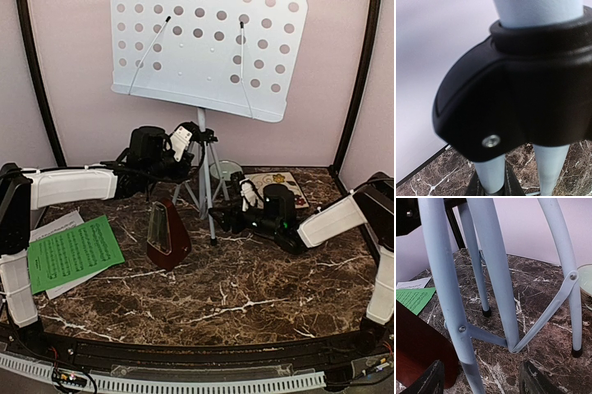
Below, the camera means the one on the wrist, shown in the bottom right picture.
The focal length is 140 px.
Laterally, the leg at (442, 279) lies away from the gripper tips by 0.8 inches left.
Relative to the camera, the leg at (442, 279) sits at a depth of 2.8 inches.
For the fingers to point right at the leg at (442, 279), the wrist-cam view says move up.
